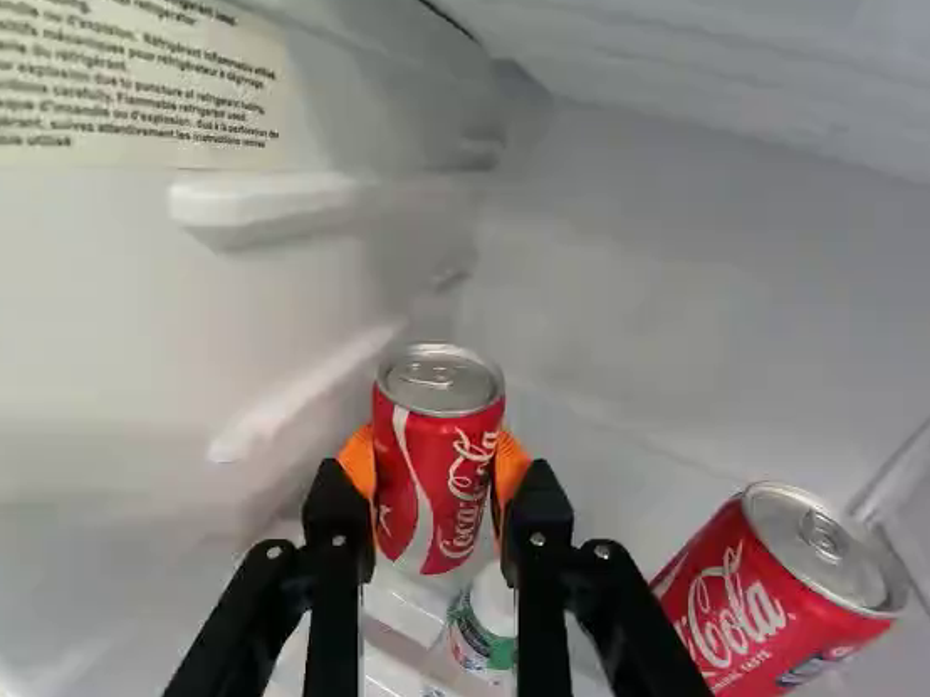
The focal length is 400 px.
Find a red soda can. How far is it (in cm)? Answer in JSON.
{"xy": [428, 489], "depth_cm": 16.2}
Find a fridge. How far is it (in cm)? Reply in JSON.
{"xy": [182, 188], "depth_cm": 9.7}
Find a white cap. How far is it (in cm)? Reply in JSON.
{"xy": [492, 598], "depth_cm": 23.5}
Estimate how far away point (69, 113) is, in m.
0.072
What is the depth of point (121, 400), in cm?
10.5
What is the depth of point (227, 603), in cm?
10.6
